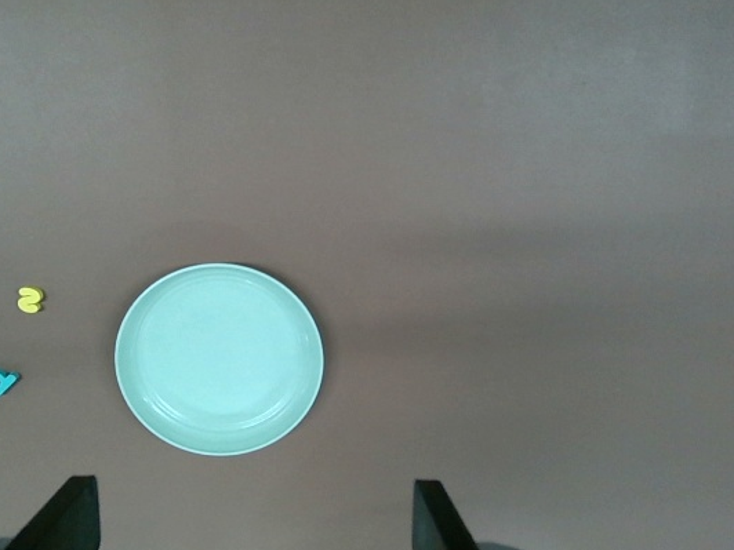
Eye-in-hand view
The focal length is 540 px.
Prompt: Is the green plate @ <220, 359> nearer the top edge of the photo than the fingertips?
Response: yes

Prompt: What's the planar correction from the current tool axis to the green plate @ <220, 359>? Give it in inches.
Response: left 2.4 inches, down 1.7 inches

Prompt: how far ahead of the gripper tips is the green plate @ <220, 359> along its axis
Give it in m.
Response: 0.366 metres

